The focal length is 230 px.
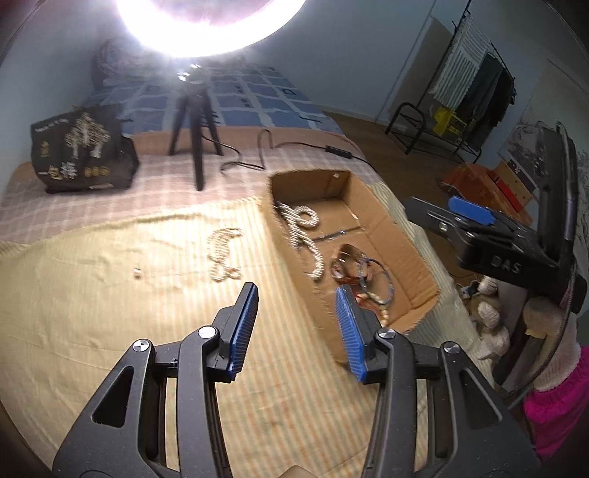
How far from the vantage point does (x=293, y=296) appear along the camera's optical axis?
276 mm

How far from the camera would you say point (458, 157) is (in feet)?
7.84

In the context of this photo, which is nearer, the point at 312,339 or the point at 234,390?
the point at 234,390

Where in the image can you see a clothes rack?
[471,77]

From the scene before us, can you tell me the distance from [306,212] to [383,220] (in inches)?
4.87

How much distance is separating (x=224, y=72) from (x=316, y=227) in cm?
97.4

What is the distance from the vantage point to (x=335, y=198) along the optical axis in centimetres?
41.1

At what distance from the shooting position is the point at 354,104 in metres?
1.76

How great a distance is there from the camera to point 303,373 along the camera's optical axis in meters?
0.22

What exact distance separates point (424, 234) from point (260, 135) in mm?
435

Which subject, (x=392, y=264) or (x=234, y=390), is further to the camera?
(x=392, y=264)

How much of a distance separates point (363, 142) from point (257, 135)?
1255 mm

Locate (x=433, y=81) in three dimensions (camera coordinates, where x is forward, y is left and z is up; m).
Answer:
(1.273, -1.114, 1.216)

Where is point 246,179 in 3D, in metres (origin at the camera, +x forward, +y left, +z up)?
(0.392, 0.087, 0.093)

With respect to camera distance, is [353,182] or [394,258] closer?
[394,258]

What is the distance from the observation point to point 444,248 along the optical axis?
1.00m

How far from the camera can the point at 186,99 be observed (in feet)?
0.92

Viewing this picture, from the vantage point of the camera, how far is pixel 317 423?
0.18 metres
